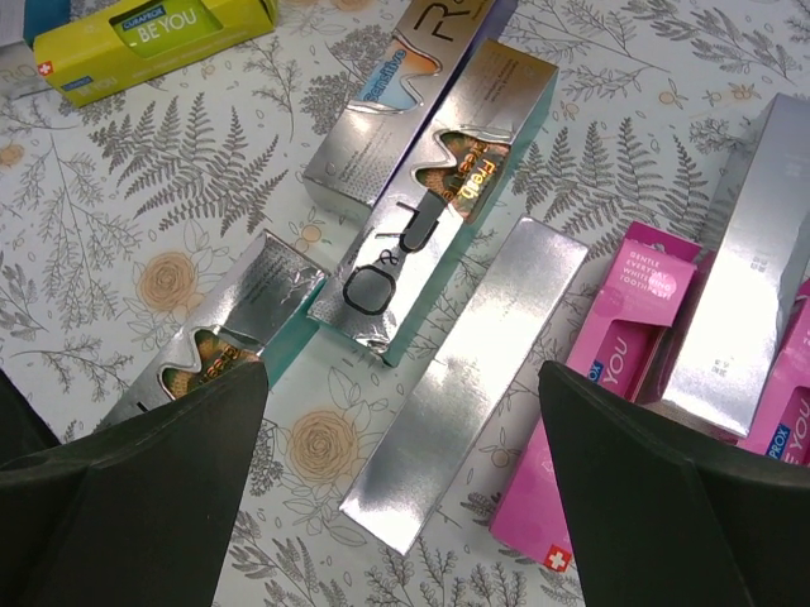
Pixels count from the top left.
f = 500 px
Prompt: If you pull the magenta box located at (639, 297) toward the centre of the photo, on which side of it are you, right or left?
Response: Left

Prompt: Does dragging the magenta box located at (639, 297) leftward take it away from the middle of the image?
Response: No

